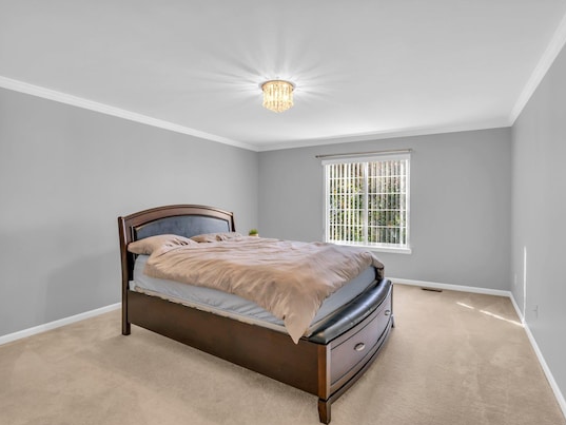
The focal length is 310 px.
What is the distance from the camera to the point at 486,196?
424 cm

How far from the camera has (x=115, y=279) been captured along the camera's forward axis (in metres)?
3.95

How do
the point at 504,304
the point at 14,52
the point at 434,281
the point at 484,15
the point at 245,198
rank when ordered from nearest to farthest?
1. the point at 484,15
2. the point at 14,52
3. the point at 504,304
4. the point at 434,281
5. the point at 245,198

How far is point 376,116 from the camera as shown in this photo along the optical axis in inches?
155

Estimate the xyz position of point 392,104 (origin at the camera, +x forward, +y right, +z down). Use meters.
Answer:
(3.45, 1.26, -1.23)

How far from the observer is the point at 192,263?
2.72 metres

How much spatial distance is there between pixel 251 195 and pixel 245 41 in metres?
4.12

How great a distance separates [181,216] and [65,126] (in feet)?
5.13

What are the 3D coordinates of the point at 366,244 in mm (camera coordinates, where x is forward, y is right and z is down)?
(5245, 1445, 543)

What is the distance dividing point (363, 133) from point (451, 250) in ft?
7.43

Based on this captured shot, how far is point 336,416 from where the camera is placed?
1913 millimetres

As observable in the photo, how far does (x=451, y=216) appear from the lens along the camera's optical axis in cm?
450

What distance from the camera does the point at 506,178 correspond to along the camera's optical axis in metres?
4.10

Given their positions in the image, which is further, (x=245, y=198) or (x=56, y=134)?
(x=245, y=198)

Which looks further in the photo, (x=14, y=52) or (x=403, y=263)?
(x=403, y=263)

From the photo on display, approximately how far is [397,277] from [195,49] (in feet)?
14.1

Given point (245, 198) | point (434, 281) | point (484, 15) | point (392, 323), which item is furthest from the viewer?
point (245, 198)

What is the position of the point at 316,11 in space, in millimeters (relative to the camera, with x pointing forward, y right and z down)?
(1788, 202, -1185)

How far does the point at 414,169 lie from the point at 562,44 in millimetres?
2838

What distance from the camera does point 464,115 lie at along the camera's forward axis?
3838 millimetres

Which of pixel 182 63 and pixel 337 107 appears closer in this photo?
pixel 182 63

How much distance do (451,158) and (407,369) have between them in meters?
3.30

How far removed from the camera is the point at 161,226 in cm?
380
